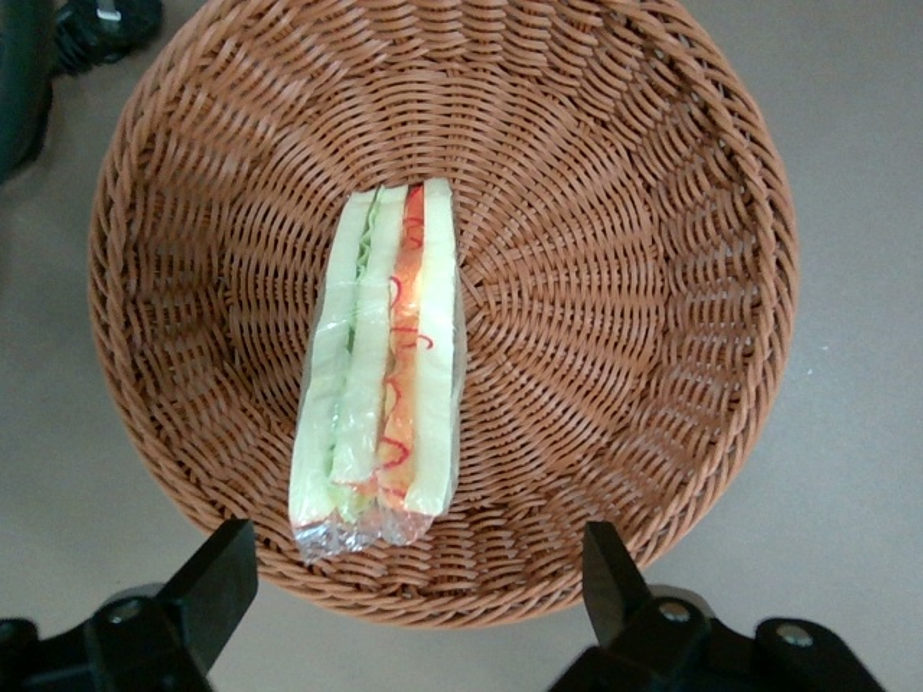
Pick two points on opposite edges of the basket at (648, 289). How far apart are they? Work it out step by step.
Physical span ≈ 28.9 cm
Edges: (91, 313), (793, 313)
Span in pixels = 793 - 91 = 702 px
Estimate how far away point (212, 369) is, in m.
0.27
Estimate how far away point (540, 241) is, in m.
0.26
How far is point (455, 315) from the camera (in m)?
0.21
